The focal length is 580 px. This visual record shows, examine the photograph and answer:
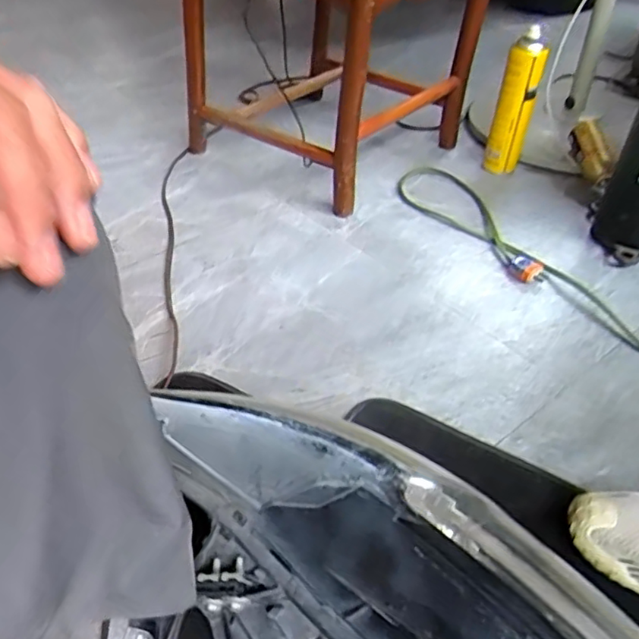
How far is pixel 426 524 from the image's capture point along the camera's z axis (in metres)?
0.400

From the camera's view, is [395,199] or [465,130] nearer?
[395,199]

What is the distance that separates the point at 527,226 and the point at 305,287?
1.419 feet

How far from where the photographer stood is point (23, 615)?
1.009 feet

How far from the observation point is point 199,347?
0.813 metres

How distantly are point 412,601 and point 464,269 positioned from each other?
663 mm

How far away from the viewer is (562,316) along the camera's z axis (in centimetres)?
87.4

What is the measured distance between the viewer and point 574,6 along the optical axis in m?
1.877

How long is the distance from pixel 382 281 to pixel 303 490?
1.832 ft

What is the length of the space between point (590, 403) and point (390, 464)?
0.429m

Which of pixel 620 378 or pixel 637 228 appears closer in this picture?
pixel 620 378

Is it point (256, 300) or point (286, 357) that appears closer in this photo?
point (286, 357)

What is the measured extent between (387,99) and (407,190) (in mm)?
252

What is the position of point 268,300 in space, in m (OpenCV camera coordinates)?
(-0.080, -0.029, 0.895)

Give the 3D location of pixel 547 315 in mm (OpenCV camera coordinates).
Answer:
(331, -6, 875)

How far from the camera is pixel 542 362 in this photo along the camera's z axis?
806 millimetres

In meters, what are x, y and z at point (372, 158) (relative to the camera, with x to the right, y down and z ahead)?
(0.108, -0.333, 1.229)

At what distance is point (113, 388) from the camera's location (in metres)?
0.252

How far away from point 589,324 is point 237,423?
600 millimetres

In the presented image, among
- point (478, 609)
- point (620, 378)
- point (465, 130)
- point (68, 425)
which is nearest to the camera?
point (68, 425)

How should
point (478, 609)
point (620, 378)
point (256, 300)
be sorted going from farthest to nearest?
point (256, 300) → point (620, 378) → point (478, 609)

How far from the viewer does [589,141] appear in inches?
43.76

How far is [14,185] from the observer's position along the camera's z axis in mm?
181
